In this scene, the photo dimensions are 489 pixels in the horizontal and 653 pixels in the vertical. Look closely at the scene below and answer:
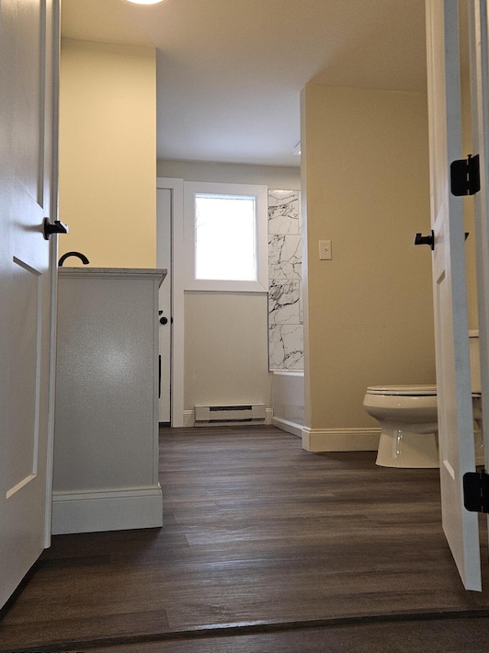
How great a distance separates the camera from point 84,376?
2.08 meters

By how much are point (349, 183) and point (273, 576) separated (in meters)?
3.02

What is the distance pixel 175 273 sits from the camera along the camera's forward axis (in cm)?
548

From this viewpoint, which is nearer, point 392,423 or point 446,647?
point 446,647

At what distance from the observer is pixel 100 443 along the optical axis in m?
2.08

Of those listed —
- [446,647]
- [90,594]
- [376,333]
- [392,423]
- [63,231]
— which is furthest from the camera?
[376,333]

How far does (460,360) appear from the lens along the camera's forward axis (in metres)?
1.45

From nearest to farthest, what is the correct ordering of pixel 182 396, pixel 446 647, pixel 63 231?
pixel 446 647, pixel 63 231, pixel 182 396

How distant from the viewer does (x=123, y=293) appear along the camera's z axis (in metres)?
2.12

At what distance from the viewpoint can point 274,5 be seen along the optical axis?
3.20 meters

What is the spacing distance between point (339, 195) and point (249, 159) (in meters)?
1.85

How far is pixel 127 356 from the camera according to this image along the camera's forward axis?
2112mm

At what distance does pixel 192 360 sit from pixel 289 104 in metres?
2.33

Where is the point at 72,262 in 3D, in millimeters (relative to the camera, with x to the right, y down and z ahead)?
(-1004, -372, 3541)

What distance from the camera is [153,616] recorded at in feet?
4.38

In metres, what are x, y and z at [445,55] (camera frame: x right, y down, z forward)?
(0.49, -0.66, 1.49)

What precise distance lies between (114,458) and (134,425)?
128 millimetres

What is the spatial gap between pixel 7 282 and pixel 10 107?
1.29ft

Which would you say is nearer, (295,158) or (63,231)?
(63,231)

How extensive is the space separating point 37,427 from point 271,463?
6.47 ft

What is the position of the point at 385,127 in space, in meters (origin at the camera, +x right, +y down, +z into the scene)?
(0.97, -1.36, 4.18)

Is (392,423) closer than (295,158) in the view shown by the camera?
Yes

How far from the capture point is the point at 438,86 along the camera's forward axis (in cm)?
165
